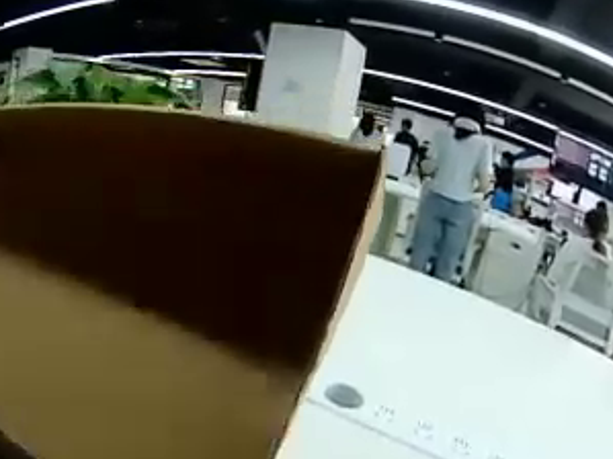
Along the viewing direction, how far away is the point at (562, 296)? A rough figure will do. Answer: Depth: 2.4 meters.
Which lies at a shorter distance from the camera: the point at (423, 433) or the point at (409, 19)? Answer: The point at (423, 433) is closest.
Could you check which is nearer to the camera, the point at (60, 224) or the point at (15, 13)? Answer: The point at (60, 224) sits closer.
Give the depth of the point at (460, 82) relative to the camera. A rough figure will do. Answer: Around 5.9 meters.
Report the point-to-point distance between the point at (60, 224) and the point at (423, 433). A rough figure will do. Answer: About 0.4 meters, straight-line.
